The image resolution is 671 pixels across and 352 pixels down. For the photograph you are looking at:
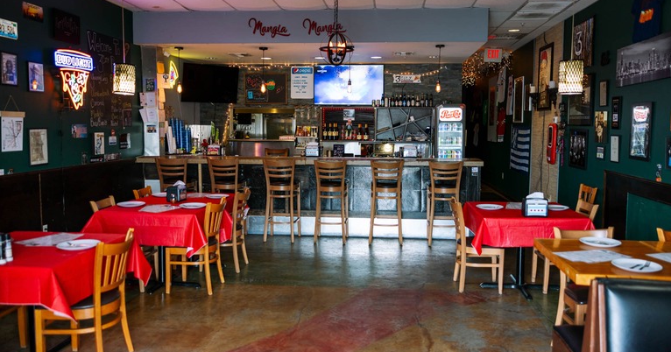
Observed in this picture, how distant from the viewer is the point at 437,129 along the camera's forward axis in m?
9.75

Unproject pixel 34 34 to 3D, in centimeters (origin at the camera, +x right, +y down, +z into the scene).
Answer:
(-345, -162, 610)

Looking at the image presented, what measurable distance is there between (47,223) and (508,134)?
947 cm

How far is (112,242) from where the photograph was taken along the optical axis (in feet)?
12.5

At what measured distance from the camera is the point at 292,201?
7.54 m

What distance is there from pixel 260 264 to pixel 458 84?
6712mm

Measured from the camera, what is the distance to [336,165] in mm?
7344

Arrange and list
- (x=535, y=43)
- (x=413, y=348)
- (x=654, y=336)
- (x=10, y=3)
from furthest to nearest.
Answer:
1. (x=535, y=43)
2. (x=10, y=3)
3. (x=413, y=348)
4. (x=654, y=336)

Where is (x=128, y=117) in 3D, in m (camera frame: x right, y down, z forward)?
(-3.23, -0.91, 8.28)

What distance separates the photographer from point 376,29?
8.23m

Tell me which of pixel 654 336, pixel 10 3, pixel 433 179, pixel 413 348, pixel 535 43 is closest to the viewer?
pixel 654 336

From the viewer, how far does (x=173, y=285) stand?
537cm

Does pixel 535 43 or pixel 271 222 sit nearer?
pixel 271 222

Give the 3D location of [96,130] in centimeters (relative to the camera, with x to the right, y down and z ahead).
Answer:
(-332, -63, 740)

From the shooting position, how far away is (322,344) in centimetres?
400

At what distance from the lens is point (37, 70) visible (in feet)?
20.1

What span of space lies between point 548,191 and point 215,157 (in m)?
5.83

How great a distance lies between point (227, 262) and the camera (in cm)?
635

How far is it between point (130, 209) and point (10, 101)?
6.54ft

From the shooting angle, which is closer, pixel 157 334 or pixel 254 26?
pixel 157 334

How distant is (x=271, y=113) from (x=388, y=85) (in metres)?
2.60

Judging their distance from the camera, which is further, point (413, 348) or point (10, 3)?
point (10, 3)

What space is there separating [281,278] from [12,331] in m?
2.48
